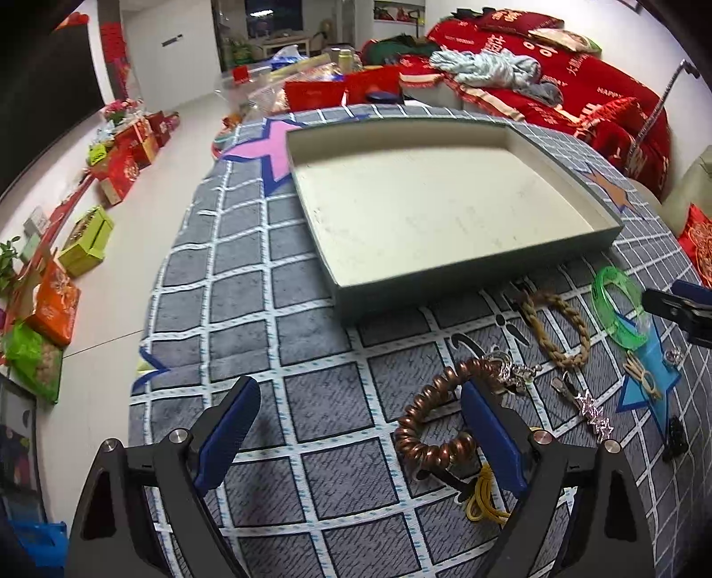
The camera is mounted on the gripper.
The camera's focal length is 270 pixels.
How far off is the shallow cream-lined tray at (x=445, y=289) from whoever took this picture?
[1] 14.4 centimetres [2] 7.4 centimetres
[1]
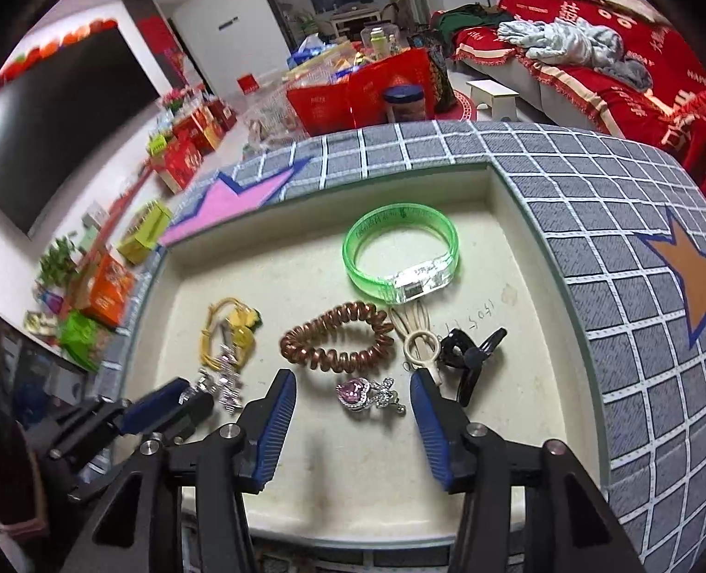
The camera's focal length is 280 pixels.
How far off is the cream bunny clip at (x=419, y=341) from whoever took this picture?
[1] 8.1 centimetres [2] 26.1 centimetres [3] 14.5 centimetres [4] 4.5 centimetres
[3]
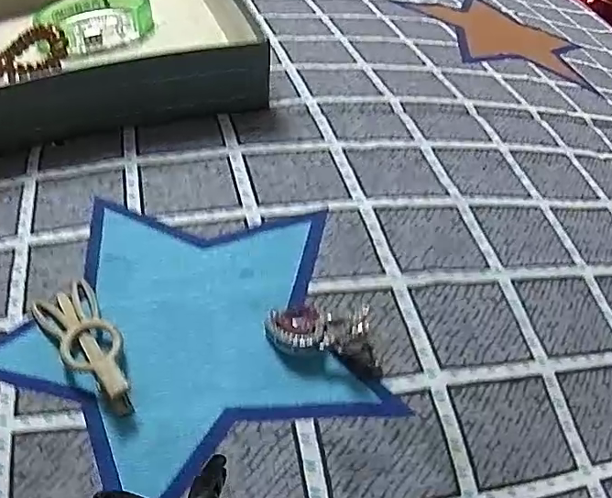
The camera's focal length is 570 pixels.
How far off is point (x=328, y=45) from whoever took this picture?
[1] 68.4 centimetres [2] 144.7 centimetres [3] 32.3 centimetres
[3]
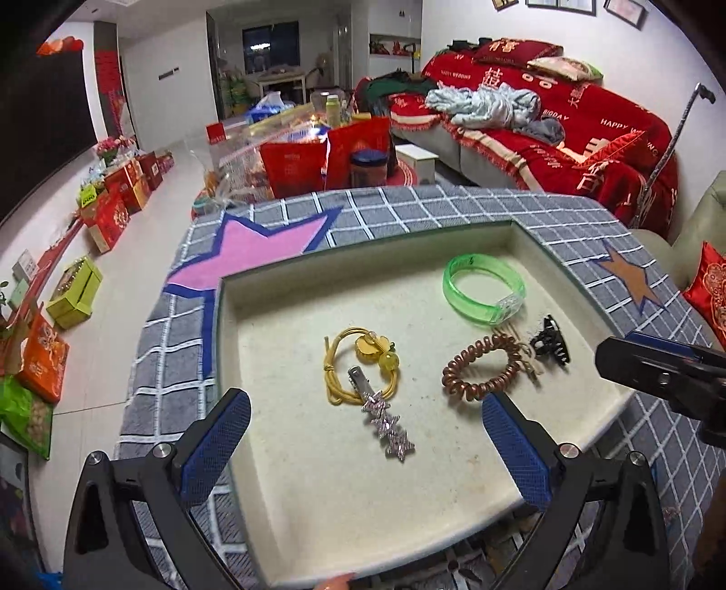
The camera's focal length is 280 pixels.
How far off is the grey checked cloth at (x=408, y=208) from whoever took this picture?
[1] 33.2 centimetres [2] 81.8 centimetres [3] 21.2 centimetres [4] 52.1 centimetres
[1]
